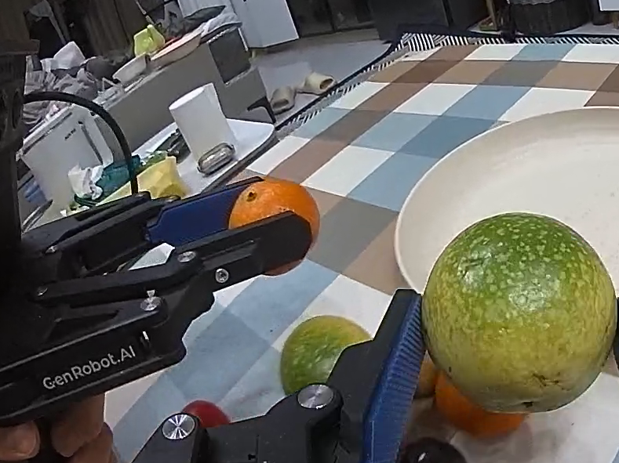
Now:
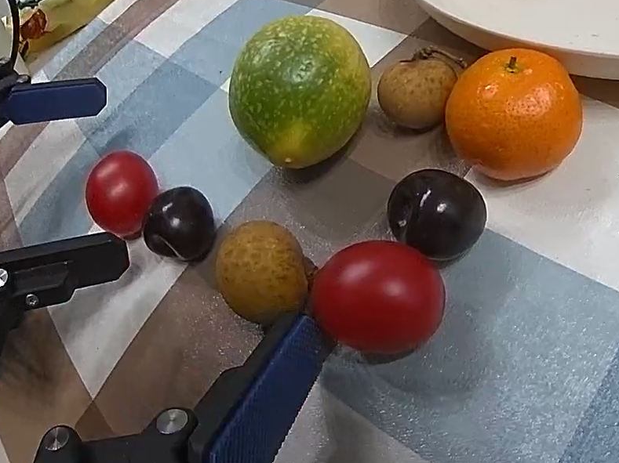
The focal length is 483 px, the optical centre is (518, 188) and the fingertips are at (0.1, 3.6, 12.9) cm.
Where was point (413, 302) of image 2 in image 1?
out of view
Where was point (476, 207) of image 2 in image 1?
out of view
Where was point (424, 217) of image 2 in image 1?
out of view
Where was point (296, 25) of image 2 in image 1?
[320, 332]
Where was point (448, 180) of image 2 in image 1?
[437, 446]
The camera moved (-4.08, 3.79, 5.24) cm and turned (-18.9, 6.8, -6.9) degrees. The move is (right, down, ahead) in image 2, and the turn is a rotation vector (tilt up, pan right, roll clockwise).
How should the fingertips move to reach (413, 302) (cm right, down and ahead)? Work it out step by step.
Same point in image 1: out of view, so can't triangulate
Depth ≈ 10.4 cm
Right of the camera = (x - centre x) · depth / focal length = (413 - 518) · 10.4 / 483 = -2.3 cm
Down from the camera = (y - centre y) · depth / focal length = (302 - 188) · 10.4 / 483 = 2.5 cm
From the fingertips = (right, down, depth) - fingertips = (-2.3, 2.5, 10.4) - (0.1, 3.6, 12.9) = (-2.4, -1.1, -2.5) cm
Between the fingers? maybe
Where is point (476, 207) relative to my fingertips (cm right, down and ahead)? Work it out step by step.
Same point in image 1: out of view, so can't triangulate
Depth ≈ 12.5 cm
Right of the camera = (x - centre x) · depth / focal length = (476 - 518) · 12.5 / 483 = -1.1 cm
Down from the camera = (y - centre y) · depth / focal length = (207 - 188) · 12.5 / 483 = 0.5 cm
From the fingertips = (right, down, depth) - fingertips = (-1.1, 0.5, 12.5) - (0.1, 3.6, 12.9) = (-1.2, -3.1, -0.4) cm
Between the fingers? no
